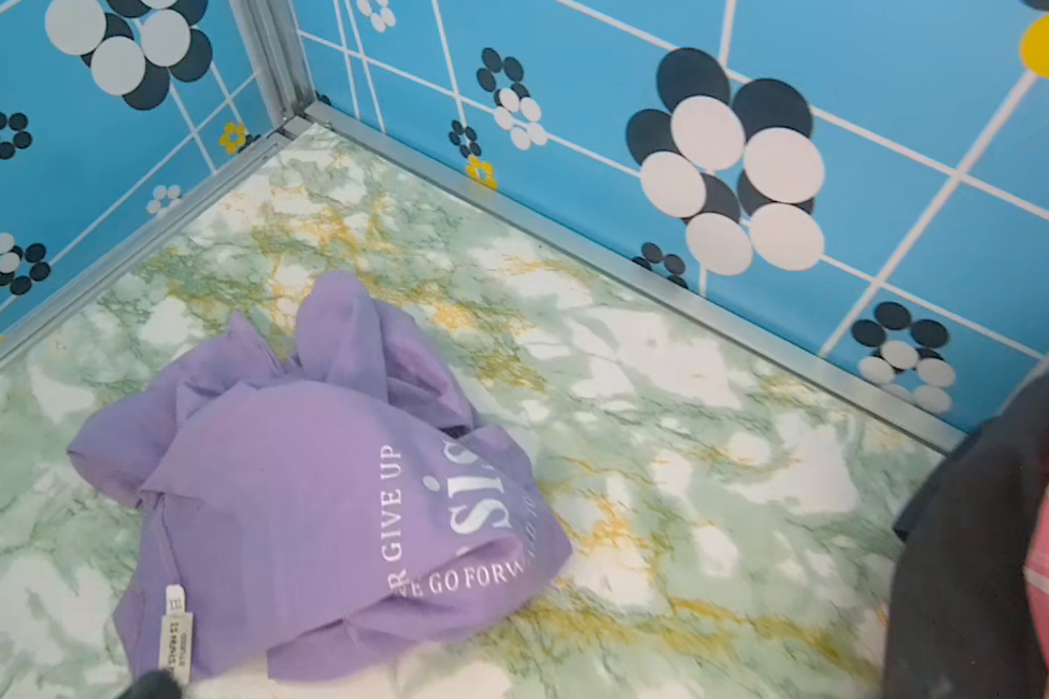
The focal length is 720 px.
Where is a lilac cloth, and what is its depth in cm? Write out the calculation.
Location: (350, 522)
Edge pixels: (138, 565), (479, 420)
Span in pixels = sqrt((479 - 138)^2 + (565 - 420)^2) = 371 px
Physical span ≈ 22.4 cm
Depth = focal length * physical span / span in pixels = 720 * 22.4 / 371 = 43.5 cm
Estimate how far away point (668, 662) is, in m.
0.426
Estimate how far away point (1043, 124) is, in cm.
38.4
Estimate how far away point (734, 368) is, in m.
0.547
